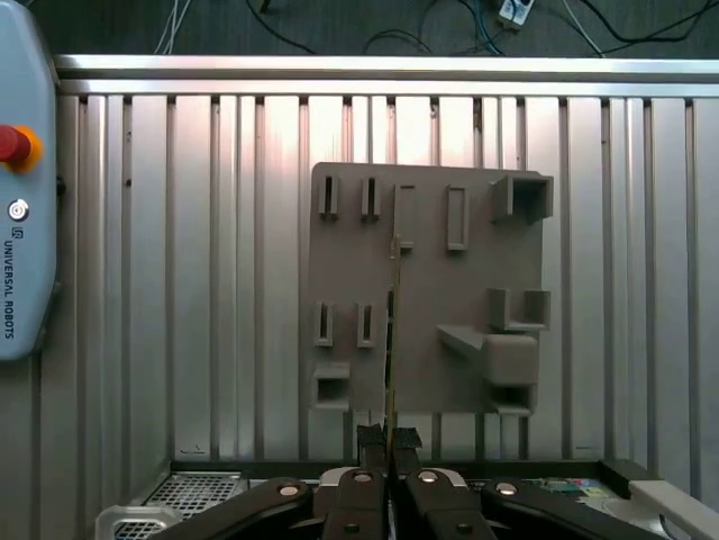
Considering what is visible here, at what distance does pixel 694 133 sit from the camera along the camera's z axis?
16.11 inches

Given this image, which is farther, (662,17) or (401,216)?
(662,17)

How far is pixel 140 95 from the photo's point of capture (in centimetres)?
39.9

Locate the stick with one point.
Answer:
(397, 295)

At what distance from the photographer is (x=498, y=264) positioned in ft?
1.29

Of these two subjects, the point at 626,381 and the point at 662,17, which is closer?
the point at 626,381

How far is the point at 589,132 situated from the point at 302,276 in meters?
0.29

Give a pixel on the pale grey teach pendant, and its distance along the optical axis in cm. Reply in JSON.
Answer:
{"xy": [23, 225], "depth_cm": 35.6}

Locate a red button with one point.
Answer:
[9,144]

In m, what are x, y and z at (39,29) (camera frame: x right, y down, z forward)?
(-0.269, -0.209, 0.374)

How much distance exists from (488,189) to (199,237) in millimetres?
260

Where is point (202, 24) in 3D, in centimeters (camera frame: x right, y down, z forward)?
(-44.0, -71.7, 125.3)

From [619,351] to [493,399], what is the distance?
132mm

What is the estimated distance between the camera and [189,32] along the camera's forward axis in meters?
1.25

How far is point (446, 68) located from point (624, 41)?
1.22m

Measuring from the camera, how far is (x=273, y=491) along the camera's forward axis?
0.341 feet

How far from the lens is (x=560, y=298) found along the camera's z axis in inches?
15.83

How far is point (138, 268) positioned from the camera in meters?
0.40

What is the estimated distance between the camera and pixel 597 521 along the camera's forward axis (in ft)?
0.31

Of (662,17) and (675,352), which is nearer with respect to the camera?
(675,352)
